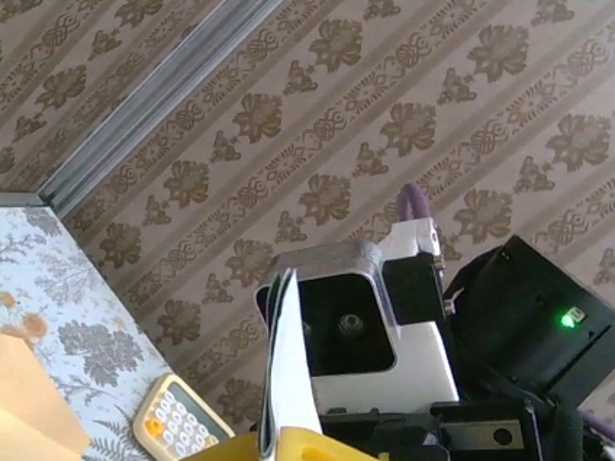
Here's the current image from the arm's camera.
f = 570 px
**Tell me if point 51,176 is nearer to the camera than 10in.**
No

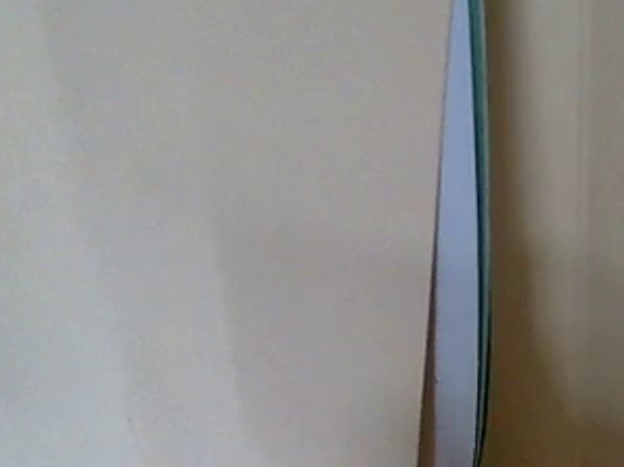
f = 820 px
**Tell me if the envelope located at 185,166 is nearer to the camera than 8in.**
Yes

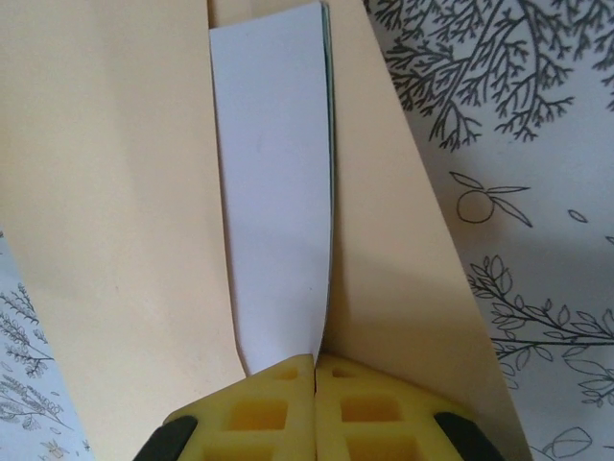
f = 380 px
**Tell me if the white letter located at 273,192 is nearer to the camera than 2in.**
No

